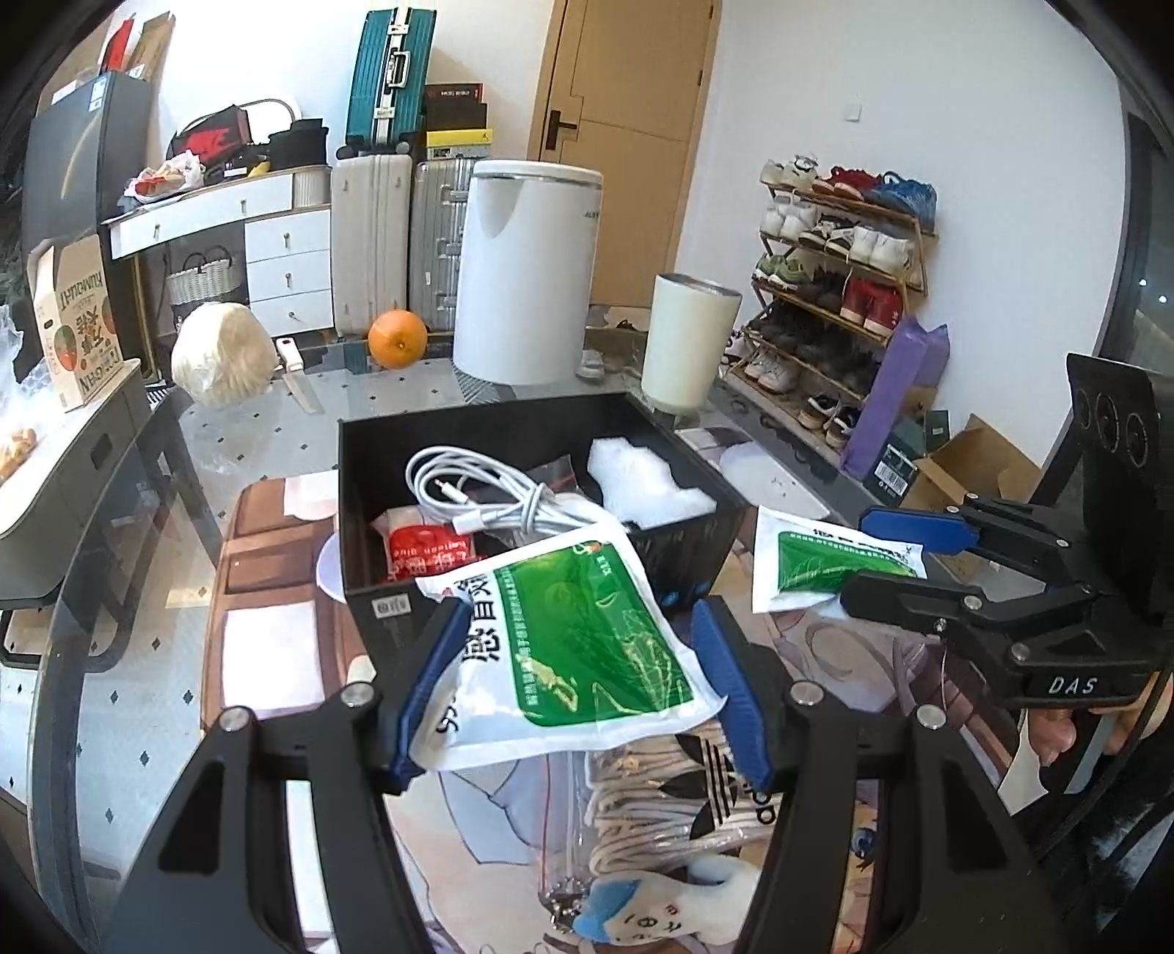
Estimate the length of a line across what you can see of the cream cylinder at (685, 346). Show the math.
Real span ≈ 7.2 cm
Edge pixels: (648, 334), (720, 358)
Span in pixels = √((720 - 648)² + (358 - 334)²) = 76 px
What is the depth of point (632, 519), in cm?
24.1
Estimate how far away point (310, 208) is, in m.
1.167
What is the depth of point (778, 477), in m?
0.373
